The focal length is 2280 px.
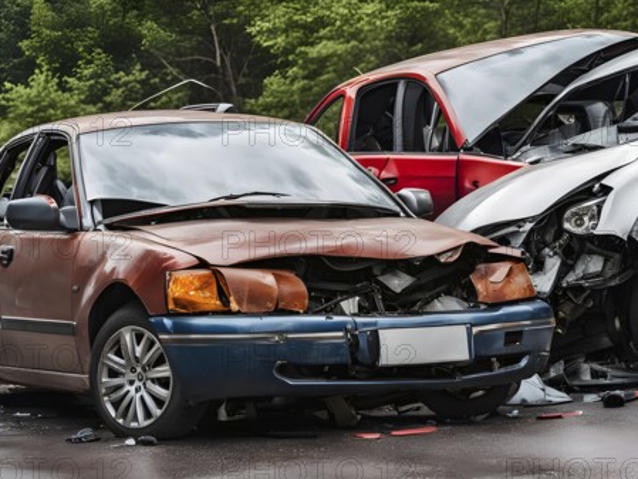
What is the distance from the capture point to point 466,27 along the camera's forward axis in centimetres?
5399

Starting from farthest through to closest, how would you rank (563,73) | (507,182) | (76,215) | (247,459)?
(563,73)
(507,182)
(76,215)
(247,459)

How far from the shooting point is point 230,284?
9972 millimetres

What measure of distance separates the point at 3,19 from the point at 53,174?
6448 centimetres

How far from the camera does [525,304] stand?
11094mm

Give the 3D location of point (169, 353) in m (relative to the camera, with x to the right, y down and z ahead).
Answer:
(-0.66, 0.50, 10.04)

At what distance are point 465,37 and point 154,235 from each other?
43522 mm

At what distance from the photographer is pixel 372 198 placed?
12.2 m

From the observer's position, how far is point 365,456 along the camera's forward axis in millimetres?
9561

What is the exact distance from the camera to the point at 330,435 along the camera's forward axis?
1061cm

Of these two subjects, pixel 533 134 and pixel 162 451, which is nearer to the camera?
pixel 162 451

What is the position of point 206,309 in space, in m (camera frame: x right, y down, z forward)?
(-0.49, 0.31, 10.02)

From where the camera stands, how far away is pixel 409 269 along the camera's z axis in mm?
10851

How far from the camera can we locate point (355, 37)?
55876mm

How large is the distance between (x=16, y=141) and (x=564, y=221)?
3343 millimetres

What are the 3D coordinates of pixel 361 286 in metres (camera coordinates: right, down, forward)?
(0.20, 0.22, 10.55)

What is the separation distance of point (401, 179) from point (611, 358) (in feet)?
10.6

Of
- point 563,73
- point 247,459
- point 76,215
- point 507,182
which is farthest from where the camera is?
point 563,73

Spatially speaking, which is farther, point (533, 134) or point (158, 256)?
point (533, 134)

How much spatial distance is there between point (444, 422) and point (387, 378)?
1.16 metres

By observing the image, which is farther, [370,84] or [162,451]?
[370,84]

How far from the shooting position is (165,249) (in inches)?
406

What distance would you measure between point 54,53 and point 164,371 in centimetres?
6255
